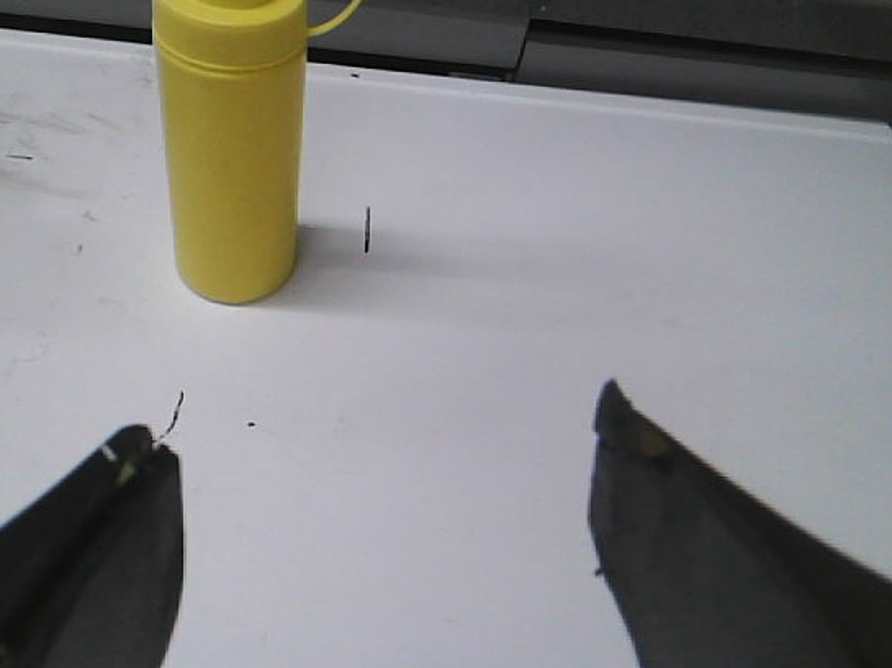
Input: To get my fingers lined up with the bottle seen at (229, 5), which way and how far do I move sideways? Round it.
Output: Left by 6 centimeters
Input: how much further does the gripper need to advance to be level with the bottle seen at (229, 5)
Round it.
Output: 22 centimeters
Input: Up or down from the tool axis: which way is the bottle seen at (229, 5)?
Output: Up
